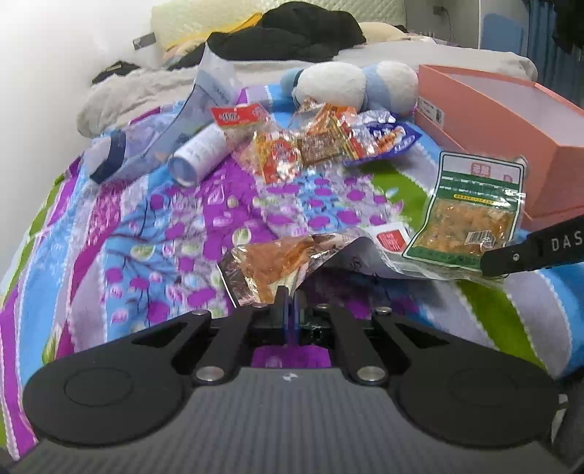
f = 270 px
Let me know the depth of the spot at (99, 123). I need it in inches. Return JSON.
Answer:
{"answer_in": 27.8}
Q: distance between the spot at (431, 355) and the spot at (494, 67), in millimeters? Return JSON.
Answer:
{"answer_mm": 1051}
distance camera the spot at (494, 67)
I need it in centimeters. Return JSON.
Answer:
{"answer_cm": 62.0}
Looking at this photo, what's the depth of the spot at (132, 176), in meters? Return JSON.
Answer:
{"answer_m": 0.375}
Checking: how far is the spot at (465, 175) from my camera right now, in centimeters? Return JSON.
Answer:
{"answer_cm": 21.6}
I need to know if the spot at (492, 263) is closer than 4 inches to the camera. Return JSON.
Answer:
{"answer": false}
